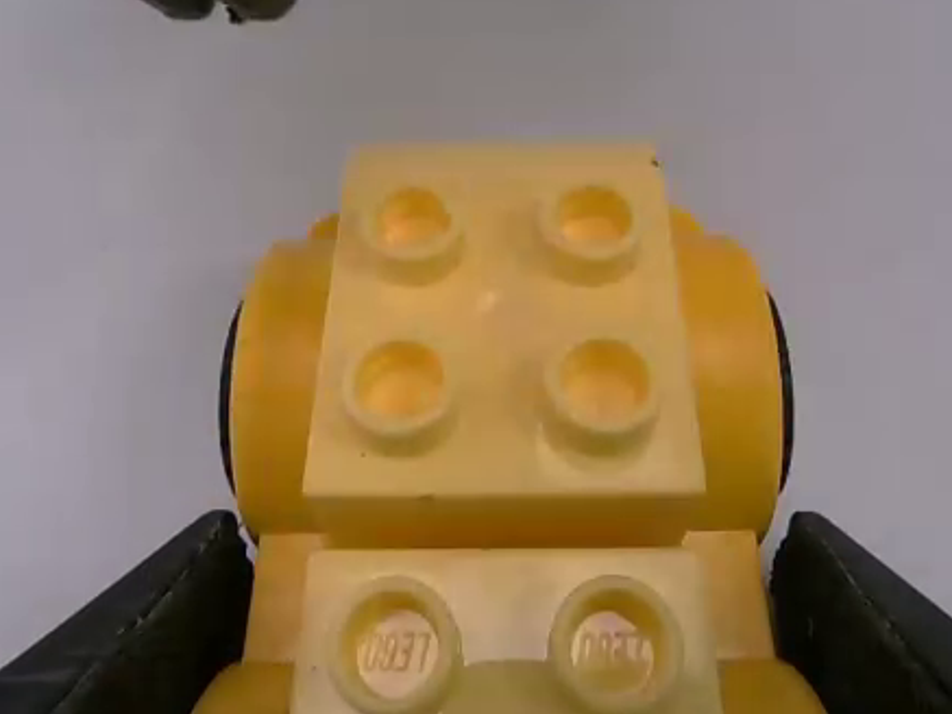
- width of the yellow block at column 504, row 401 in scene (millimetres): 33
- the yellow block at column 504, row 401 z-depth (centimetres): 7.4
